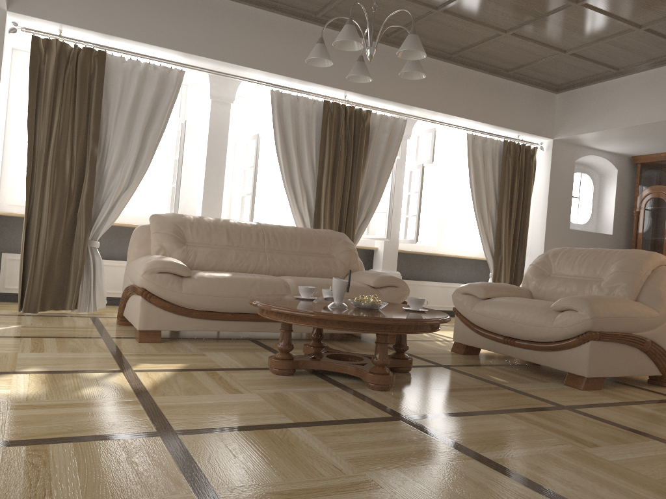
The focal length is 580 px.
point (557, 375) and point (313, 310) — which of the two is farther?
point (557, 375)

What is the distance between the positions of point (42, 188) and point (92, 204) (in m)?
0.38

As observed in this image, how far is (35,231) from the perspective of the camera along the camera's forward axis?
456 cm

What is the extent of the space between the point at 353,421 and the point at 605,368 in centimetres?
191

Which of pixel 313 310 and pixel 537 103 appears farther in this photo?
pixel 537 103

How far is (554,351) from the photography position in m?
3.65

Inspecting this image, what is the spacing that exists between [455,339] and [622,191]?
4.47 metres

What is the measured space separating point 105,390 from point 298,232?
2641mm

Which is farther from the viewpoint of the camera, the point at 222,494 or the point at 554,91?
the point at 554,91

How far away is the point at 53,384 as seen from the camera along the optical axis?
8.37ft

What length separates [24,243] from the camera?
4577 millimetres

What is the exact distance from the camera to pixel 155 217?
4.49 m

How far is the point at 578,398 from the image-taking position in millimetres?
3190

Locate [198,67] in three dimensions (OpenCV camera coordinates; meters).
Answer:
(-1.19, -1.62, 5.13)

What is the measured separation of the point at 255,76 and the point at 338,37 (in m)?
2.61

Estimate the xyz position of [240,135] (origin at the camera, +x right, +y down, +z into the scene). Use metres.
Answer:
(-1.00, -1.23, 6.21)

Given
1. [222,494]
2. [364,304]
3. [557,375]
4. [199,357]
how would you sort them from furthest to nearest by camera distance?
[557,375], [199,357], [364,304], [222,494]

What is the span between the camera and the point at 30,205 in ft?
15.1

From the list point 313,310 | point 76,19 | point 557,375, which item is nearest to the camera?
point 313,310

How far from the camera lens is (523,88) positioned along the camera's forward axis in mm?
6763

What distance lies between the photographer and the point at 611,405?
3.08 meters

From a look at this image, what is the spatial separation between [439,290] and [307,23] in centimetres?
360

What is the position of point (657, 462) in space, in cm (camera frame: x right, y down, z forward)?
(123, 81, 218)
